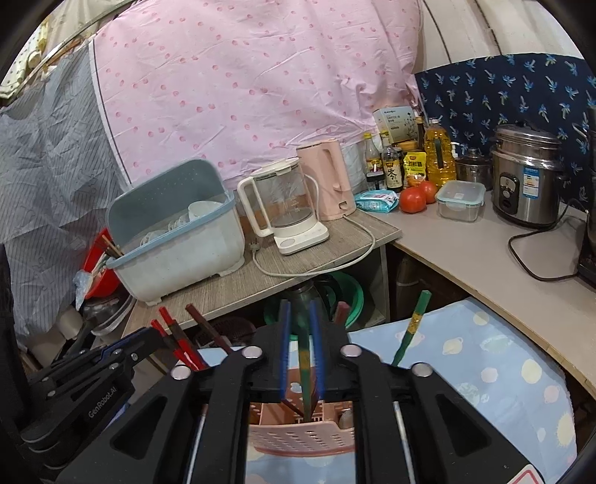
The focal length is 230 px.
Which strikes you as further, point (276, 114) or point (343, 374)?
point (276, 114)

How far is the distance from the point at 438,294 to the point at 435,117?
2.679 ft

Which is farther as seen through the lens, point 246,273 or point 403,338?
point 246,273

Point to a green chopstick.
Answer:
(304, 372)

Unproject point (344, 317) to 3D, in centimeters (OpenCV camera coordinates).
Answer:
(3.7, 5.4, 18.0)

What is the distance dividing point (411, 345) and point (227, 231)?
46.8 centimetres

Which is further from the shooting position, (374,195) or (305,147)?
(374,195)

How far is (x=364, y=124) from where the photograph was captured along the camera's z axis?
842mm

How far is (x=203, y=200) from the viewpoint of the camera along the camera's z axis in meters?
0.68

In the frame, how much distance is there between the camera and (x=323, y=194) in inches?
26.49

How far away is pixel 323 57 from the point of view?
2.152ft

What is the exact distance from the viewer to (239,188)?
0.57 metres

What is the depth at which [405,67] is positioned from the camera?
2.352 feet

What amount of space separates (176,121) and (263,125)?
0.989 feet

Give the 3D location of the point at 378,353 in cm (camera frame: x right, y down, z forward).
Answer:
(13.2, 17.2, 34.6)

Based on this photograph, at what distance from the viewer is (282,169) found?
53.7cm

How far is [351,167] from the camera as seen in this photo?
2.899 ft

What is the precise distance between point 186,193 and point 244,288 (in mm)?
392
